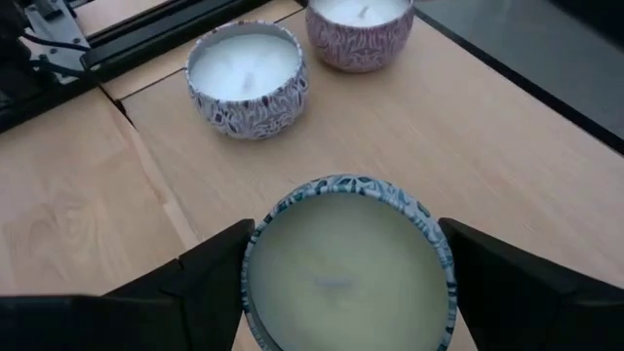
Question: Under 17 cm from the camera, the blue-patterned candle tin @ (347, 258)? Return a boolean.
Answer: true

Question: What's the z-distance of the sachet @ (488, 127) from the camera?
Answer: I can't spot any sachet.

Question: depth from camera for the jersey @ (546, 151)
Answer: This photo doesn't show any jersey.

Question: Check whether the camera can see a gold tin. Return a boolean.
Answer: false

